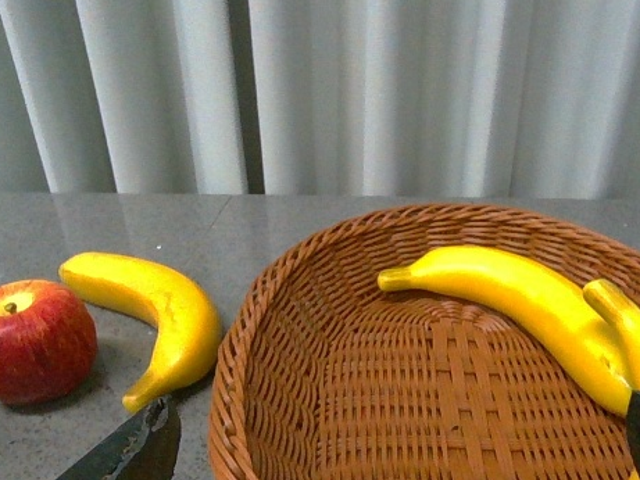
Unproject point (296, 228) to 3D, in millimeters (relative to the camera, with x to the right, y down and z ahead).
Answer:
(-23, -11, 559)

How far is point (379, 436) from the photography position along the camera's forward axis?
28.4cm

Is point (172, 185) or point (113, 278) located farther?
point (172, 185)

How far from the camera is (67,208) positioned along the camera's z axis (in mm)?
619

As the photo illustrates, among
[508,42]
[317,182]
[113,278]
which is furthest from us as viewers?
[317,182]

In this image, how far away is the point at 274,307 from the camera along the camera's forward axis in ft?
1.035

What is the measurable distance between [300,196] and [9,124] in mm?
349

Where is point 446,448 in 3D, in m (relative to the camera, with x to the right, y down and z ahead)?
(0.065, 0.108, 0.275)

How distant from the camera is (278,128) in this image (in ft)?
2.039

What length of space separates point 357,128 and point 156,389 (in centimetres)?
40.3

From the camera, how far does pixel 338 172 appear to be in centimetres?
65.9

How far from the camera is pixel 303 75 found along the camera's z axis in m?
0.607

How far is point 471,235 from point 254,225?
24.0cm

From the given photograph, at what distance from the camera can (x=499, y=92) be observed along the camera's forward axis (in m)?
0.585

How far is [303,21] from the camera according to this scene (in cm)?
58.5

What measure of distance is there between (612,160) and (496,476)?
18.55 inches

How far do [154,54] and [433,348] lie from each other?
18.27 inches

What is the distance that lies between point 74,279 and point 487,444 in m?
0.321

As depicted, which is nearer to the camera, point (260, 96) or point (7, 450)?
point (7, 450)

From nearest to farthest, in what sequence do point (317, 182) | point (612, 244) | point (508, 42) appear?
point (612, 244), point (508, 42), point (317, 182)

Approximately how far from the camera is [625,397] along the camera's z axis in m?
0.272

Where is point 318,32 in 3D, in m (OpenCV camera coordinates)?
(-0.001, -0.216, 0.595)
